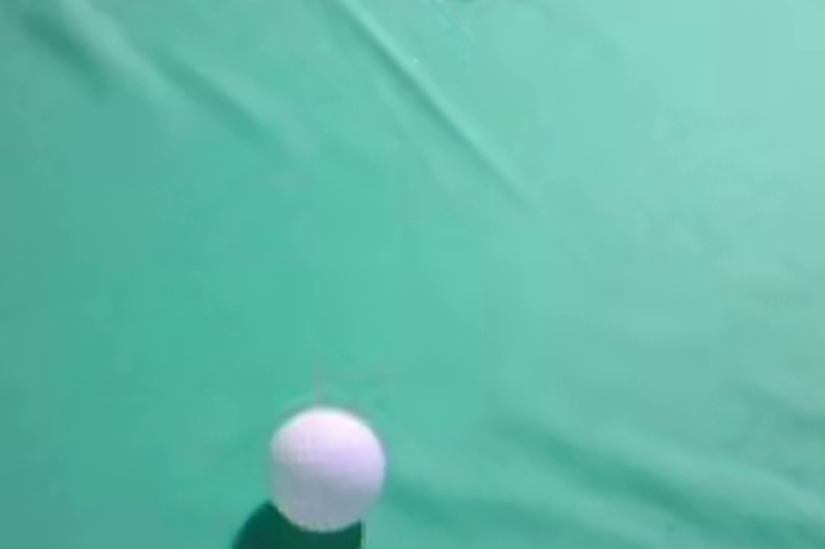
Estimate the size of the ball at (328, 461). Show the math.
Actual span ≈ 4.0 cm
Edge pixels: (328, 409), (328, 530)
Apparent span = 530 - 409 = 121 px
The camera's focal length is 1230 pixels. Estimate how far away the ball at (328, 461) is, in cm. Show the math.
Depth = focal length · actual span / apparent span = 1230 · 4.0 / 121 = 40.7 cm
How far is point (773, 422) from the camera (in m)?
0.445
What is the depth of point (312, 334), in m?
0.487
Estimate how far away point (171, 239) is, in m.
0.530
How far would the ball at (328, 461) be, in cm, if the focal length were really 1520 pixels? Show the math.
Depth = focal length · actual span / apparent span = 1520 · 4.0 / 121 = 50.2 cm
